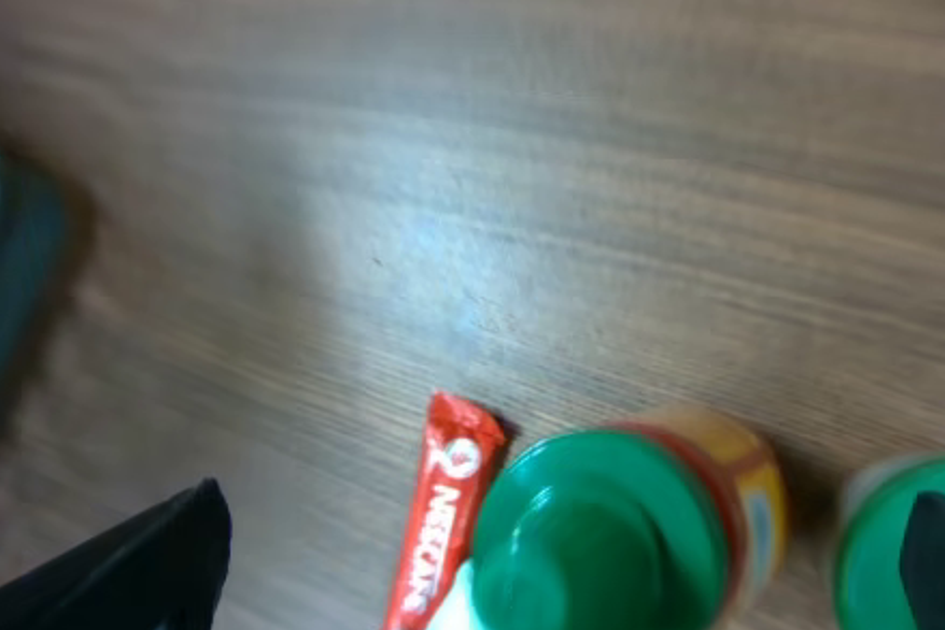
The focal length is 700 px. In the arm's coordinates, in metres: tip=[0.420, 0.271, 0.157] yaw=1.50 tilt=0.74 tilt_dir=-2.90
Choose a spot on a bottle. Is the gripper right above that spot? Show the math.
Bottle: pixel (631, 521)
Where the gripper would land: (618, 508)
Offset right in the image ~ 0.002 m
Offset up in the image ~ -0.002 m
Image right, in the arm's axes = (cos(yaw), sin(yaw)) = (cos(1.50), sin(1.50)) = (0.071, 0.997)
Image up, in the arm's axes = (-sin(yaw), cos(yaw)) = (-0.997, 0.071)
Move = offset right * image right + offset up * image up = 0.002 * (0.071, 0.997) + (-0.002) * (-0.997, 0.071) = (0.002, 0.002) m
Goal = tip + move = (0.420, 0.271) + (0.002, 0.002) = (0.422, 0.273) m
Distance to move = sqrt(0.002**2 + 0.002**2) = 0.003 m
Lined up (within 0.02 m)? 0.003 < 0.02, so yes
